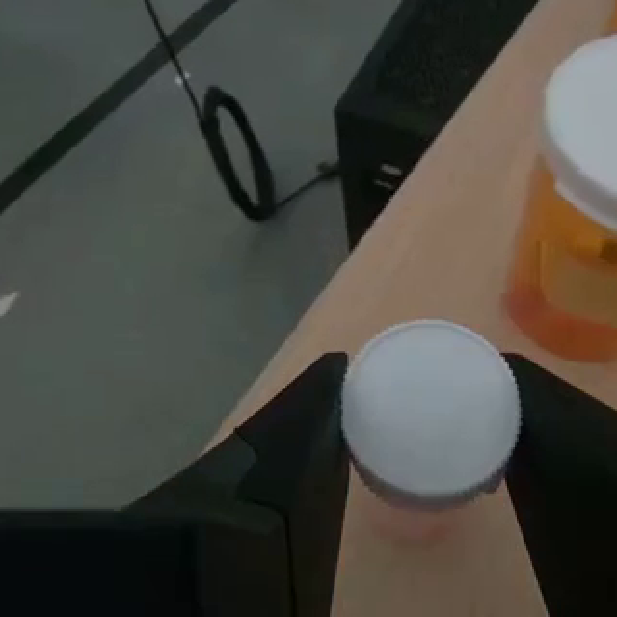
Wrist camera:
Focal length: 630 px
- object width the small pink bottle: 3 centimeters.
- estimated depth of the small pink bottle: 9 centimeters.
